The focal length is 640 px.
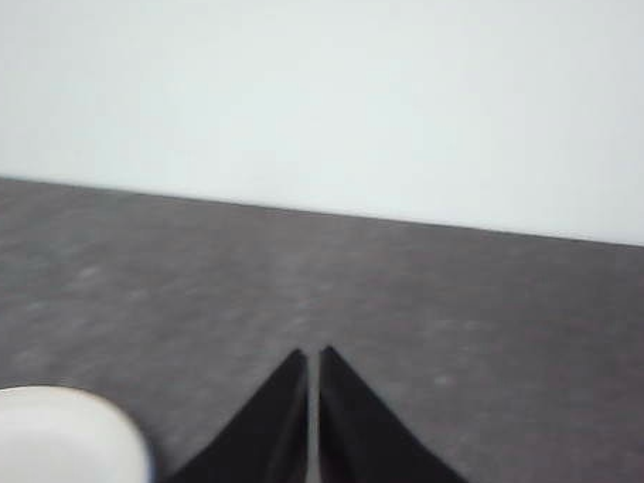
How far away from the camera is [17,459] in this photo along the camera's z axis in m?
0.49

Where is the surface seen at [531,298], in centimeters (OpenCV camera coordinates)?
(21.6, 5.8, 66.6)

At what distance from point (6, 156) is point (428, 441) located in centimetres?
72.6

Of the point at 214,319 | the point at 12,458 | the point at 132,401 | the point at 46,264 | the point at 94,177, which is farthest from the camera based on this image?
the point at 94,177

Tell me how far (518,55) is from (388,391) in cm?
37.8

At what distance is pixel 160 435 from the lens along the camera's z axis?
0.52 m

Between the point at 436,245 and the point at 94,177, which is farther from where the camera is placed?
the point at 94,177

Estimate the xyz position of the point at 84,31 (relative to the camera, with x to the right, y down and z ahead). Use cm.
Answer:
(-29.3, -25.9, 77.6)

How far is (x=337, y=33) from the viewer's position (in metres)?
0.70

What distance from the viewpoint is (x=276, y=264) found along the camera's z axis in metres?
0.73

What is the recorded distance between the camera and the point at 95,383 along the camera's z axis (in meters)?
0.57

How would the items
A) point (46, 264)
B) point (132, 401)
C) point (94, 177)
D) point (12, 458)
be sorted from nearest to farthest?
1. point (12, 458)
2. point (132, 401)
3. point (46, 264)
4. point (94, 177)

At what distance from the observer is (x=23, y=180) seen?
3.082ft

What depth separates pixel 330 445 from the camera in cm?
10.4

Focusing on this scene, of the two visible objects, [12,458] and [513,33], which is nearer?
[12,458]

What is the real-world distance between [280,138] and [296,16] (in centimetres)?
15.1

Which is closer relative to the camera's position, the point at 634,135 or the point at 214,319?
the point at 214,319

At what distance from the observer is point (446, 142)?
741 millimetres

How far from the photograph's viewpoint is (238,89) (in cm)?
76.8

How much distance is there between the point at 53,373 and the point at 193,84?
38.0 cm

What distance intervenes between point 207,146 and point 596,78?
463 mm

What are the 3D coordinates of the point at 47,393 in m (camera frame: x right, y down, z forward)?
(-0.220, 0.121, 0.514)

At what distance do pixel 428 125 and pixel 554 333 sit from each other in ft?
0.89
